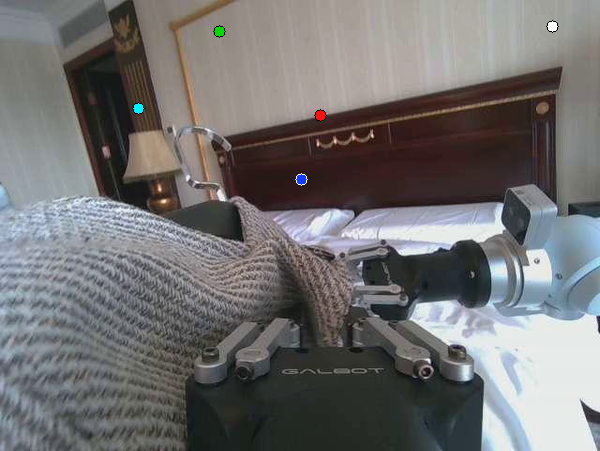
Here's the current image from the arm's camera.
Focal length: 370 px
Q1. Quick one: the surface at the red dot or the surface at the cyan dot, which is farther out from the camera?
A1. the surface at the cyan dot

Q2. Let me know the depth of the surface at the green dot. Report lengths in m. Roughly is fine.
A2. about 2.3 metres

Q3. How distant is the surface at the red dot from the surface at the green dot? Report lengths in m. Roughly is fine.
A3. about 0.9 metres

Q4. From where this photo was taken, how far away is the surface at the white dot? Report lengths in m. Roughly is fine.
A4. about 1.5 metres

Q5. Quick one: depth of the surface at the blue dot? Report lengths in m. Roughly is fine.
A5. about 2.2 metres

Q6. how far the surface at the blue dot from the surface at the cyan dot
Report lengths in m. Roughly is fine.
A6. about 1.6 metres

